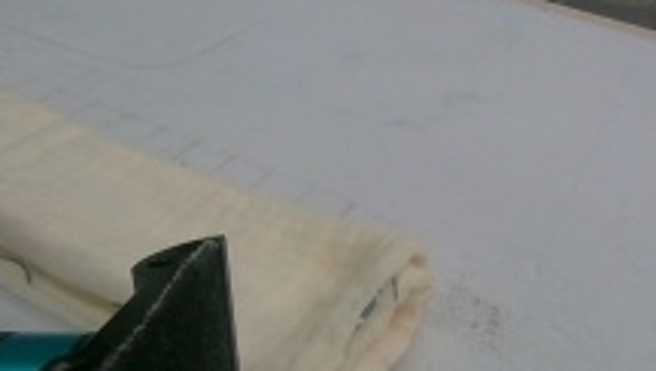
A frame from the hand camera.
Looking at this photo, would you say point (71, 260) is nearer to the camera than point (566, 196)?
Yep.

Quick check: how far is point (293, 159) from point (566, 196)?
Straight line: 118 mm.

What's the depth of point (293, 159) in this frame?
Estimated at 289 mm.

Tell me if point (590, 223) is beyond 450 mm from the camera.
Nope.

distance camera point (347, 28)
It's 402 mm away.

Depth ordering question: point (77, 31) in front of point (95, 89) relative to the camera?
Nope.

